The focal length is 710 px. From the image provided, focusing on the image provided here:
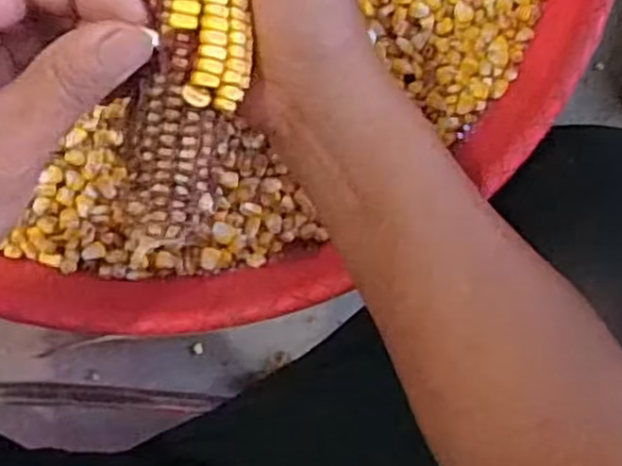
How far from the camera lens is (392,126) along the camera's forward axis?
27.1cm

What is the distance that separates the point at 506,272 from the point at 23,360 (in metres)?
0.658

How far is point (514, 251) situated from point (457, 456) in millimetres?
92

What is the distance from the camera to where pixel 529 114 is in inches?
13.71

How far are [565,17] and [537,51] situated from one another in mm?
23

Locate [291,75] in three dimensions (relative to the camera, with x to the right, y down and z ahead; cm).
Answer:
(-0.7, -5.9, 26.5)

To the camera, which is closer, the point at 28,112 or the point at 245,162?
the point at 28,112

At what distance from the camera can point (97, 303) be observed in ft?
1.160

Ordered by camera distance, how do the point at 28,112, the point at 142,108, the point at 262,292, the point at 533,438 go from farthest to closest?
the point at 262,292 > the point at 533,438 > the point at 142,108 > the point at 28,112

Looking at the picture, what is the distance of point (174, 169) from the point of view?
25.8cm

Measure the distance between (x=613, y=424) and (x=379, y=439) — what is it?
14.6 cm

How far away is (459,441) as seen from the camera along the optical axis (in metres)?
0.300

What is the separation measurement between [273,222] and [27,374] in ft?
1.733

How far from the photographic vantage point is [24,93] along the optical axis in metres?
0.231

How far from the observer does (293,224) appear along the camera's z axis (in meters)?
0.383

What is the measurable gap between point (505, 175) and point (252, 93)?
0.142 m

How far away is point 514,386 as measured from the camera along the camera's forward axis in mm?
286

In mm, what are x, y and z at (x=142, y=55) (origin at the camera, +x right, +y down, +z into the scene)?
(-57, -61, 244)

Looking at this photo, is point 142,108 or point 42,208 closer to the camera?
point 142,108

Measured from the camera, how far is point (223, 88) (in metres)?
0.255

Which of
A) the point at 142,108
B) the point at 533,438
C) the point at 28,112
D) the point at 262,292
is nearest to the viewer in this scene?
the point at 28,112

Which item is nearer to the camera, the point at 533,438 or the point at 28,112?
the point at 28,112

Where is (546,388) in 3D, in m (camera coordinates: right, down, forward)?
(0.097, 0.064, 0.287)
